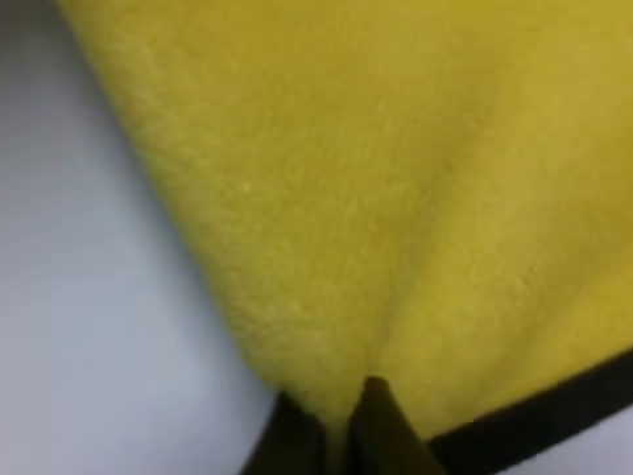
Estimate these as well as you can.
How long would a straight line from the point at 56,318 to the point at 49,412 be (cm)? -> 2.3 cm
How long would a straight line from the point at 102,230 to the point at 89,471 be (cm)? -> 5.9 cm
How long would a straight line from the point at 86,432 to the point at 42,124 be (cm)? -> 7.1 cm
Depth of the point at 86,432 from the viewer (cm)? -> 18.5 cm
